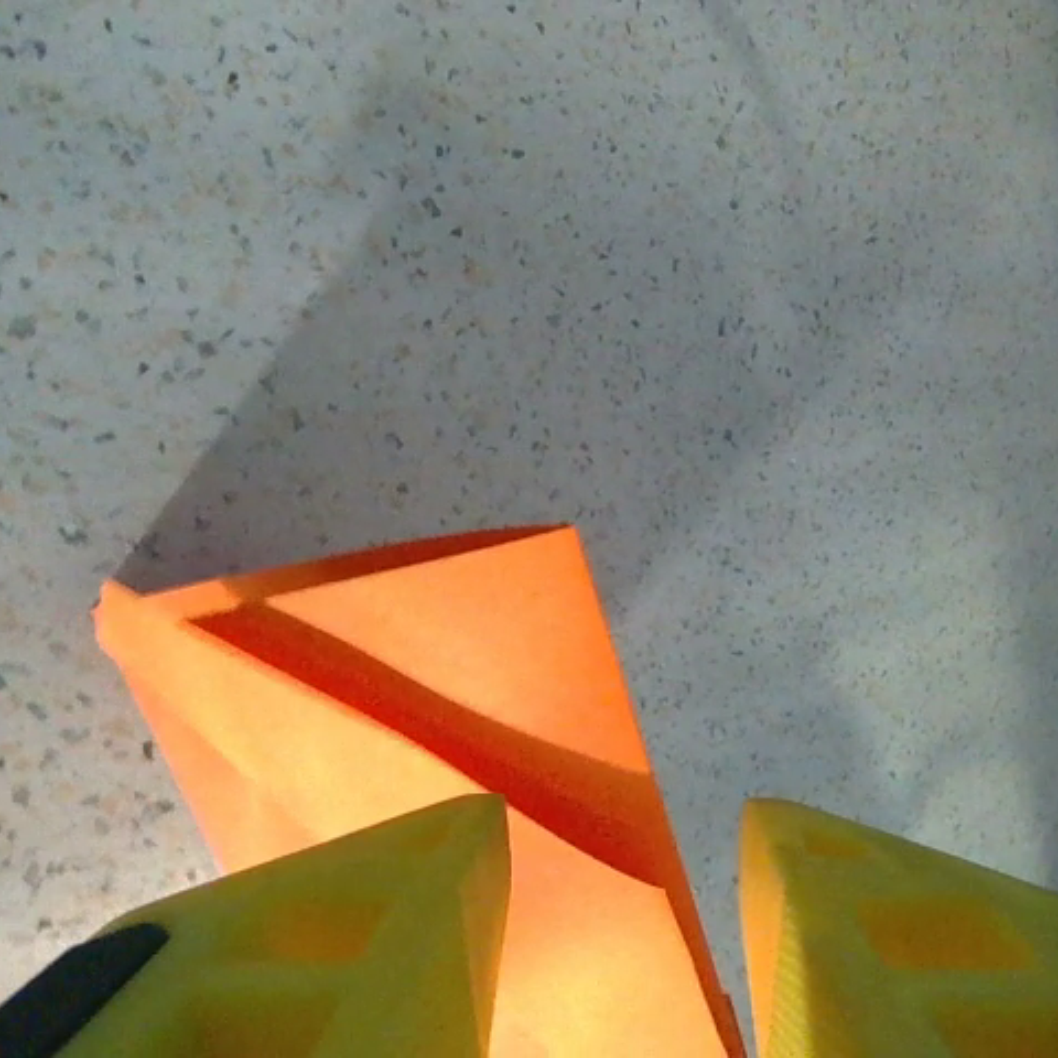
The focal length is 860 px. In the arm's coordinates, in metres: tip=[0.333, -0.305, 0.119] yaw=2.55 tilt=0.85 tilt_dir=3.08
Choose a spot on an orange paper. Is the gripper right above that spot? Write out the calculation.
Orange paper: pixel (325, 699)
Going straight down, the gripper lands at: (394, 734)
Error right in the image ≈ -0.007 m
Error up in the image ≈ 0.005 m
Image right, in the arm's axes = (cos(yaw), sin(yaw)) = (cos(2.55), sin(2.55)) = (-0.830, 0.558)
Image up, in the arm's axes = (-sin(yaw), cos(yaw)) = (-0.558, -0.830)
Move = error right × image right + error up × image up = -0.007 × (-0.830, 0.558) + 0.005 × (-0.558, -0.830) = (0.003, -0.008) m
New position = tip + move = (0.333, -0.305) + (0.003, -0.008) = (0.336, -0.313) m
Distance to move = √(0.003² + (-0.008)²) = 0.009 m
Lined up (within 0.02 m)? 0.009 < 0.02, so yes
